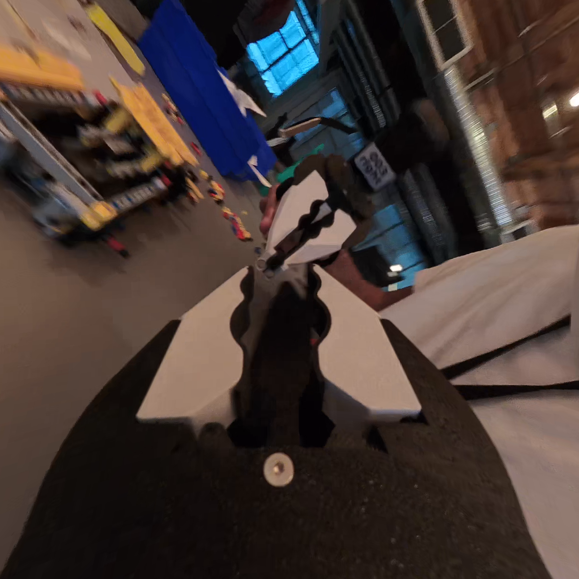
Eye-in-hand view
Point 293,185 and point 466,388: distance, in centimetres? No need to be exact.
approx. 23 cm
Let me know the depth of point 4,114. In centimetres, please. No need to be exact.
approx. 12 cm
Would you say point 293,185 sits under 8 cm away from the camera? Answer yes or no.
no
